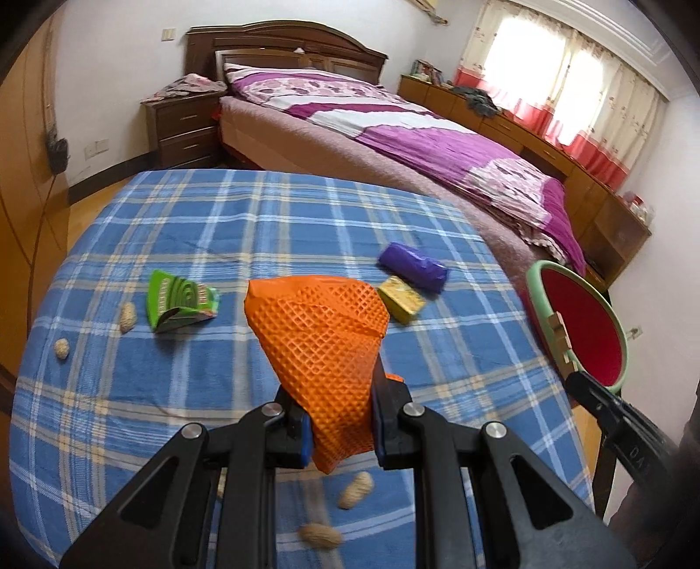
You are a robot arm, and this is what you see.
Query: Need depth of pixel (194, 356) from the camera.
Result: About 17.0 cm.
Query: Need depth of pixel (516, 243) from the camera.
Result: About 64.4 cm.
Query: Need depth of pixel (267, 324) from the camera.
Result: About 9.0 cm.
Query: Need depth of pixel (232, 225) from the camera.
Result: About 27.5 cm.
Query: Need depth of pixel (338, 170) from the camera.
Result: About 89.5 cm.
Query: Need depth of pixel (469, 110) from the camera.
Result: About 229.9 cm.
